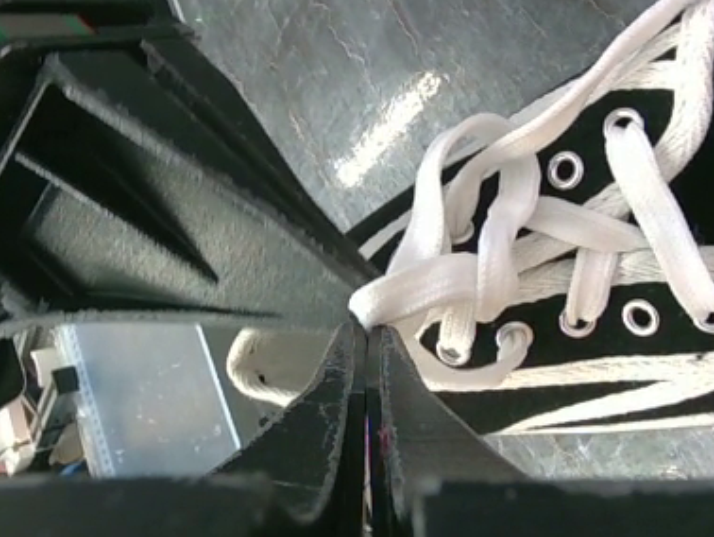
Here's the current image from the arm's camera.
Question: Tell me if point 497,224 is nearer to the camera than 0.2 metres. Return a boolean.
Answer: True

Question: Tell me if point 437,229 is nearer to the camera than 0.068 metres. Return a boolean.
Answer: False

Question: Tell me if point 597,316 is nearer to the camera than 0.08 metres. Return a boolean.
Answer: False

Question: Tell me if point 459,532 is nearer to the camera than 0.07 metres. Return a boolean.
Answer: True

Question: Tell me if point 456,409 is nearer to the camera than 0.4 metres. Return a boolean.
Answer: True

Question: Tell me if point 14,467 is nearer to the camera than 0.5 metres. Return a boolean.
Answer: False

